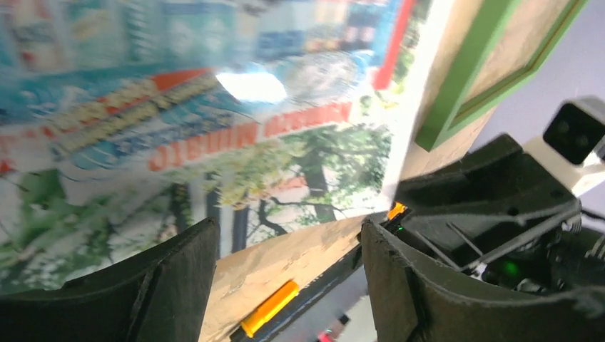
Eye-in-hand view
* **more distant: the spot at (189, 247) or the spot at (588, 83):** the spot at (588, 83)
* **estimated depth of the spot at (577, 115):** 9.1 in
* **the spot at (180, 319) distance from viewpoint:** 3.9 in
